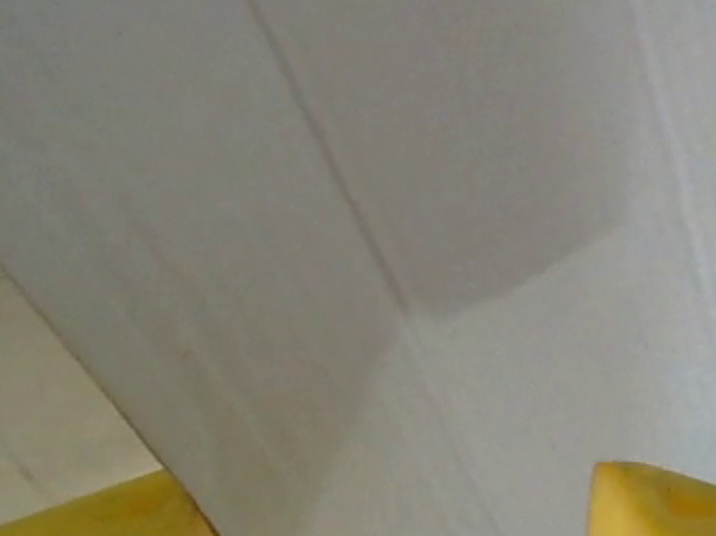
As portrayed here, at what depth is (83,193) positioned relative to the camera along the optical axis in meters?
0.087

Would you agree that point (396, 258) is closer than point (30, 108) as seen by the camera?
No

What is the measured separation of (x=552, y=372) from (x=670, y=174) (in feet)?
0.118

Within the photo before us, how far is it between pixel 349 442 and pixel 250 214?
36 mm

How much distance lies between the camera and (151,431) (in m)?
0.099

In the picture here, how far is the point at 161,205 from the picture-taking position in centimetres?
9.1

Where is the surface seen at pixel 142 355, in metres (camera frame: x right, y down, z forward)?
(-0.024, 0.010, 0.096)

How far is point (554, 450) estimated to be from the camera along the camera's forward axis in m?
0.135

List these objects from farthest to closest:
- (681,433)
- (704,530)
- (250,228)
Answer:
(681,433), (250,228), (704,530)

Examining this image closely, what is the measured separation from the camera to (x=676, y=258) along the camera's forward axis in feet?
0.436

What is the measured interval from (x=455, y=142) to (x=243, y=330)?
3.6 centimetres

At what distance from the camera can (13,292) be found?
0.090m

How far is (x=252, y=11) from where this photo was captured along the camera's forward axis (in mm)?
88

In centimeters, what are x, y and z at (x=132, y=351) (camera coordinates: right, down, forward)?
(-2.5, 0.9, 9.5)

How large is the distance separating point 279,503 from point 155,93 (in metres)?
0.056

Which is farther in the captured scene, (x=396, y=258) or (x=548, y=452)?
(x=548, y=452)

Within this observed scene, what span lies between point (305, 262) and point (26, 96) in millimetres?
37

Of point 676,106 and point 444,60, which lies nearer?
point 444,60

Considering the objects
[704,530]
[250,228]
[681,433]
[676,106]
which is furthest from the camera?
[681,433]

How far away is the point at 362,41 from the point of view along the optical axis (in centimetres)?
9.6

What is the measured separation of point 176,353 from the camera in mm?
98

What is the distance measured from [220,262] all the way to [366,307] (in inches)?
0.84

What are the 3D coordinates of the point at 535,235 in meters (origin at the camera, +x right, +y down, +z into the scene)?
(0.026, -0.005, 0.118)
